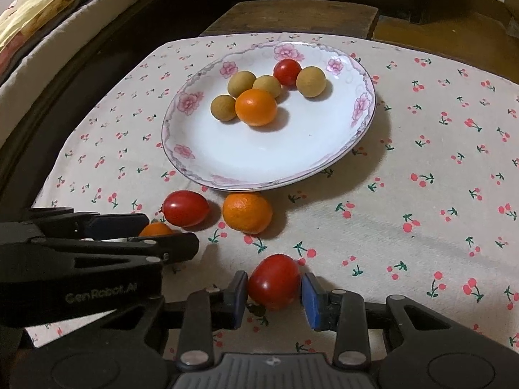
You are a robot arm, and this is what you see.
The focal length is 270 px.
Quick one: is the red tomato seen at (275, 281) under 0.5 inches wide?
nope
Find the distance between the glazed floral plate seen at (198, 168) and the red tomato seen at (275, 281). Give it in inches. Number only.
4.5
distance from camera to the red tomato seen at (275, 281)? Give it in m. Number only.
0.136
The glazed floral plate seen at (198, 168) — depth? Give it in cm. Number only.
20.4
